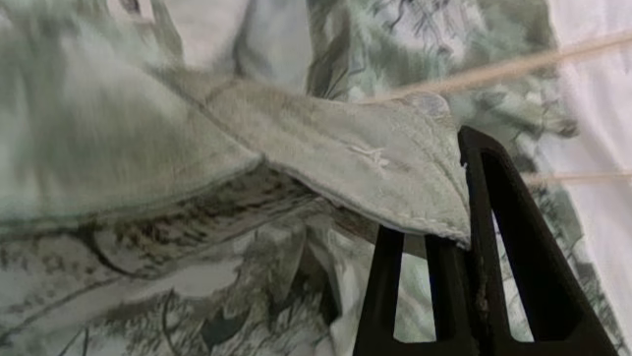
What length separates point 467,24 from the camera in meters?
0.423

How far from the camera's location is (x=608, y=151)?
0.495 m

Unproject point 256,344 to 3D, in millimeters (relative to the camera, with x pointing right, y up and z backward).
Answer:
(-29, -85, -332)

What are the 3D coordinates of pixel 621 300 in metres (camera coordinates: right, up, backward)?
(0.232, -0.093, -0.456)

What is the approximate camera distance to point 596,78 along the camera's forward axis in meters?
0.501

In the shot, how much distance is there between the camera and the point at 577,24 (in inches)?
19.92

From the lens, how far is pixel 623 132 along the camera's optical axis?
508 mm

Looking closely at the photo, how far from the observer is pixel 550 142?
45.1 centimetres

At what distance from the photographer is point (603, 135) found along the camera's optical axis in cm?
49.4

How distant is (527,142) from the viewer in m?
0.426

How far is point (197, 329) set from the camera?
320mm

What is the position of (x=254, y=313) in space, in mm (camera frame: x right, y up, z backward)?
(-30, -69, -331)
